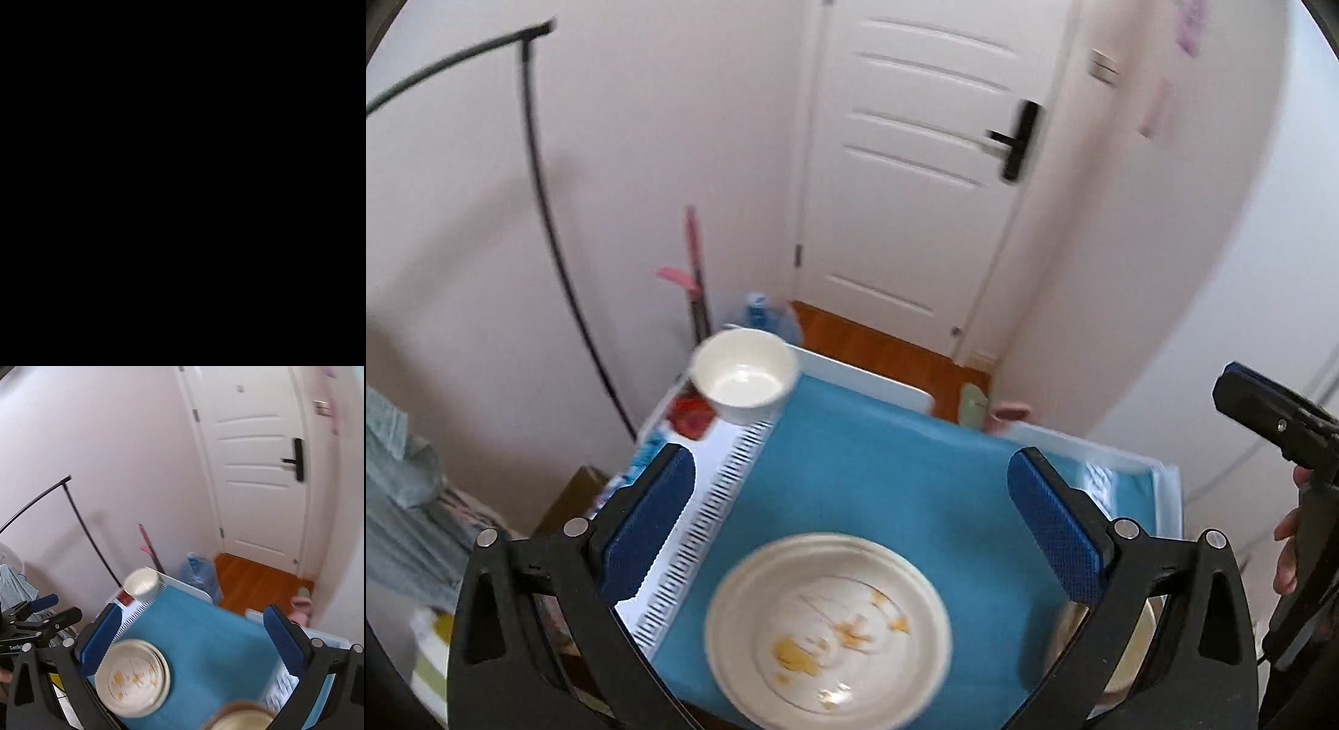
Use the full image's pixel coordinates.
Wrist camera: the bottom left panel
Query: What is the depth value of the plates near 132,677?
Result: 28.2 cm
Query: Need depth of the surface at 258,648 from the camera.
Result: 27.9 cm
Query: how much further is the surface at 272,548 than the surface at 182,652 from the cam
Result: 89.3 cm
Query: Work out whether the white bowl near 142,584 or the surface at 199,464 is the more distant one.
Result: the surface at 199,464
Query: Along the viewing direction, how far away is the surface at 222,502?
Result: 127.5 cm
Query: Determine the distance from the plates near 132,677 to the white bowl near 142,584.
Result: 28.1 cm
